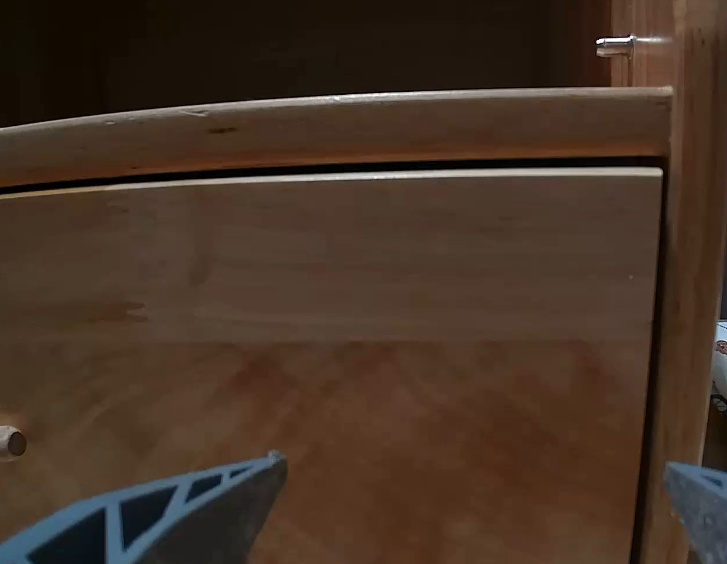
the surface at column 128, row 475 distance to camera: 15.8 cm
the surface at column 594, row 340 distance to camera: 12.3 cm
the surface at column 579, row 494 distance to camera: 13.4 cm
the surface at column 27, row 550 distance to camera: 6.9 cm
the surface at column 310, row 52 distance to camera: 47.7 cm
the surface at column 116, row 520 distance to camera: 7.9 cm
